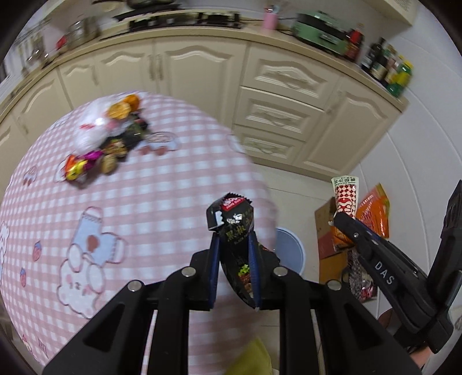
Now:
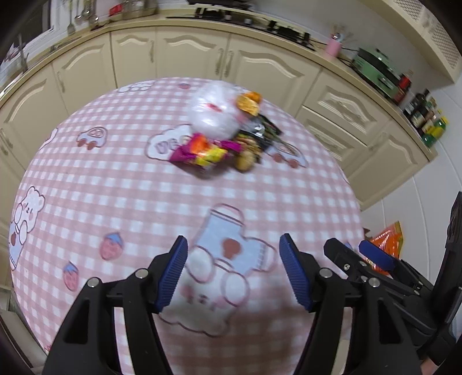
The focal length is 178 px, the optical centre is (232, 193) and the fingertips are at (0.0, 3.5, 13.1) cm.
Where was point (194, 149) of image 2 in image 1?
[67, 168]
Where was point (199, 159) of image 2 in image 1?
[68, 175]
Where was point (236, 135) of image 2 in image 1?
[105, 143]
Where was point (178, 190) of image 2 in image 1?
[67, 202]
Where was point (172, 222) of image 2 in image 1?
[62, 228]
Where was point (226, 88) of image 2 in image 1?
[102, 103]
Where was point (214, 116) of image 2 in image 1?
[83, 134]
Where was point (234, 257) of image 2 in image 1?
[94, 251]
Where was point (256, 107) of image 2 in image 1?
[128, 109]
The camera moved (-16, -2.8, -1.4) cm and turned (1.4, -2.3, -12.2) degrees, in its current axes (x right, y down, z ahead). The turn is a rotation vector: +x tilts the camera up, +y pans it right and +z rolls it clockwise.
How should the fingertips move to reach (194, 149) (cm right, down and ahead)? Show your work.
Same point in image 1: (67, 168)
Lens distortion: too large to triangulate
Depth ~ 17.8 cm
Right of the camera ~ -4.0 cm
Down from the camera ~ -4.5 cm
From the fingertips = (right, down, depth) - fingertips = (-4.0, -4.5, 17.8) - (0.0, 3.5, 13.1) = (-4.0, -8.0, 4.7) cm
If I closed now, would that point be between the fingertips? no
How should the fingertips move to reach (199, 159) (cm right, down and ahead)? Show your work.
Same point in image 1: (68, 175)
Lens distortion: too large to triangulate
Depth ~ 17.6 cm
Right of the camera = (x - centre x) * depth / focal length = (199 - 232) * 17.6 / 178 = -3.3 cm
Down from the camera = (y - centre y) * depth / focal length = (159 - 193) * 17.6 / 178 = -3.4 cm
From the fingertips = (right, down, depth) - fingertips = (-3.3, -3.4, 17.6) - (0.0, 3.5, 13.1) = (-3.3, -6.9, 4.5) cm
If I closed now, would that point be between the fingertips? no
